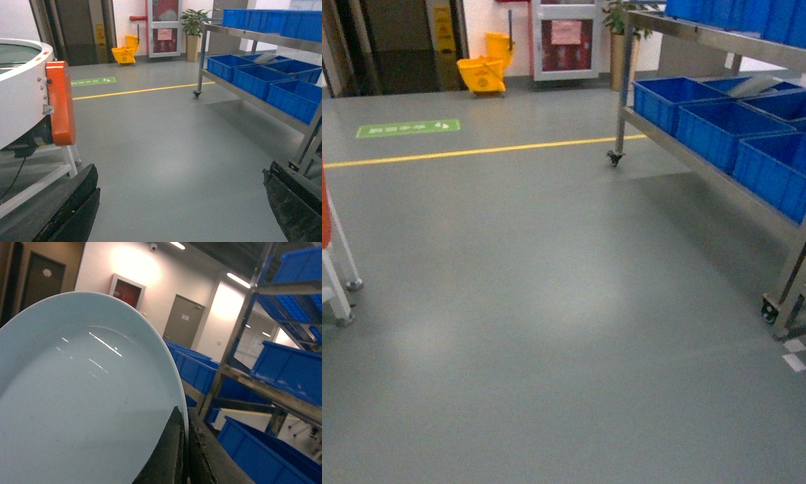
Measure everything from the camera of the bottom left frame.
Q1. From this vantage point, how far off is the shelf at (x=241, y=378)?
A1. 38.0 inches

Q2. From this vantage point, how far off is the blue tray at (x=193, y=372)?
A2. 54.8 inches

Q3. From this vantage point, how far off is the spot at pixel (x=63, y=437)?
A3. 5.0 inches

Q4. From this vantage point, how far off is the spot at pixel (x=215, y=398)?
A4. 44.0 inches

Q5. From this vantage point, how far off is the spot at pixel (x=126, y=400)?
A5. 4.8 inches

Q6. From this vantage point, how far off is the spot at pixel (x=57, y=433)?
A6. 5.1 inches

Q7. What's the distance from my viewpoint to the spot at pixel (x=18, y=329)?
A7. 5.7 inches

